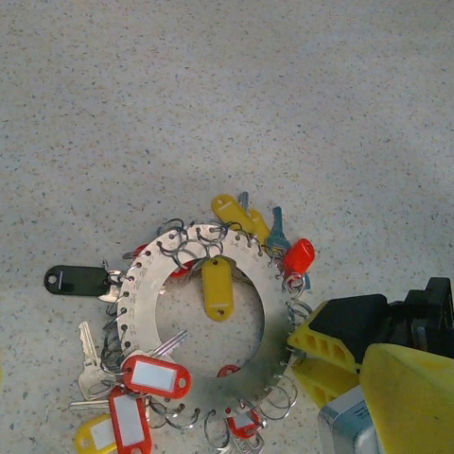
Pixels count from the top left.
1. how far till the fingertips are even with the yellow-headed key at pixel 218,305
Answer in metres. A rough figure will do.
0.16 metres.
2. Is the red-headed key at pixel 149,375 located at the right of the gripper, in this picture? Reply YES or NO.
NO.
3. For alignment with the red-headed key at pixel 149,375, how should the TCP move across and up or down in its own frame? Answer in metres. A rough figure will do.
Left 0.02 metres, down 0.13 metres.
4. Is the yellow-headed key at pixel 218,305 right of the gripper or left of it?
Right.
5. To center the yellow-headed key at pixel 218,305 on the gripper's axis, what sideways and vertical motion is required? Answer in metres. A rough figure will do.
Right 0.03 metres, down 0.11 metres.
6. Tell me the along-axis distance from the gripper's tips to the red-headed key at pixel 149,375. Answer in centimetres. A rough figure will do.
10 centimetres.
